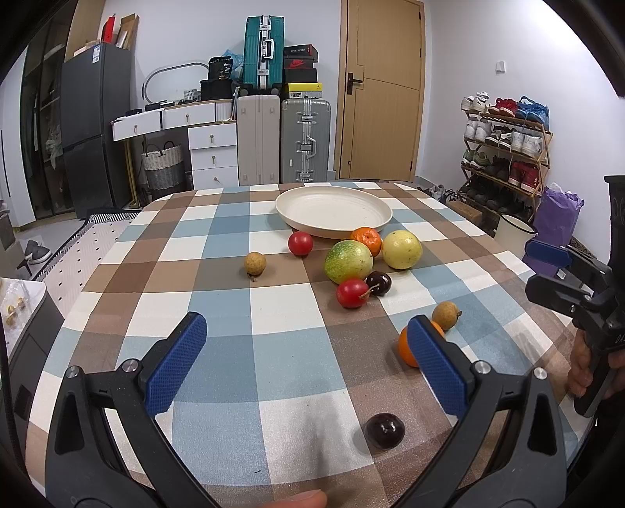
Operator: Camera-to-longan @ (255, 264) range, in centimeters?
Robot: 25.7
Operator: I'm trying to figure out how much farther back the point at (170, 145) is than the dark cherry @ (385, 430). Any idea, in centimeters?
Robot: 166.8
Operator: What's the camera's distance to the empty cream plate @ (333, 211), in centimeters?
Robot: 42.6
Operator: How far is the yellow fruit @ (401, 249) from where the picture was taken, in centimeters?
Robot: 26.0
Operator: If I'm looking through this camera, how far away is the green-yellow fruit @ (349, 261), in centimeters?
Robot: 23.2
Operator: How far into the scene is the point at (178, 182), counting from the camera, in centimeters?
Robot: 159.5
